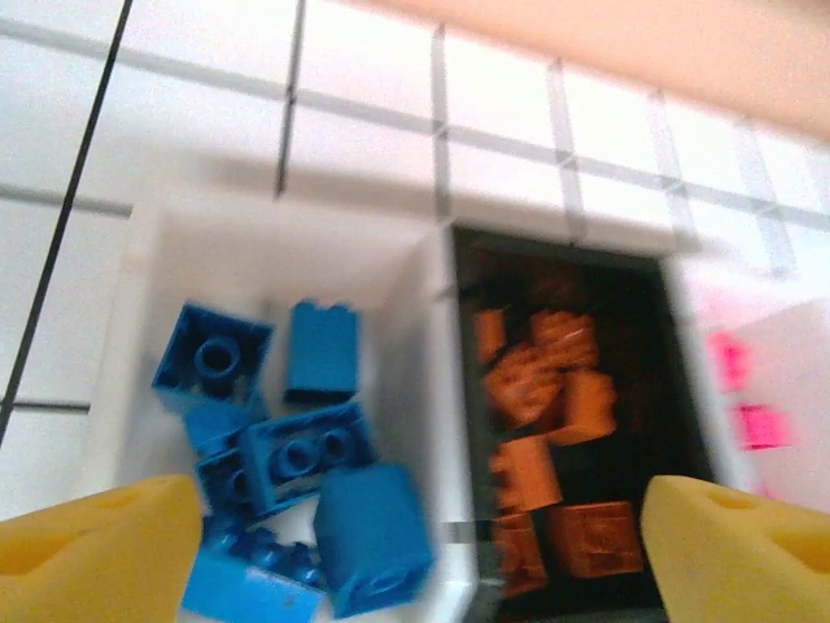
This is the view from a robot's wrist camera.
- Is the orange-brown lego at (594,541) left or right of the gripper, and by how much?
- 3.4 inches to the right
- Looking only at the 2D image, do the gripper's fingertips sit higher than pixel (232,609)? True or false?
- True
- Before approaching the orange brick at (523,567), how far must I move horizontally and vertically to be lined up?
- 1.9 inches to the right and 5.2 inches down
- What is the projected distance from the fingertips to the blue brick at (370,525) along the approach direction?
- 2.2 inches
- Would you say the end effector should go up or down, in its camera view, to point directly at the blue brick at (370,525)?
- Down
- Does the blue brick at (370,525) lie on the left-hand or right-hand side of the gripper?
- Left
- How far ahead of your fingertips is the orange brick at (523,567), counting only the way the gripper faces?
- 3.4 inches
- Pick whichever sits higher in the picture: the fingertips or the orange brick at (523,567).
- The fingertips
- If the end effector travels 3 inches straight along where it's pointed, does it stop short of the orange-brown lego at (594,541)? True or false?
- True
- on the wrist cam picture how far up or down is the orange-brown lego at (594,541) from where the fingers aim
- 5.3 inches down
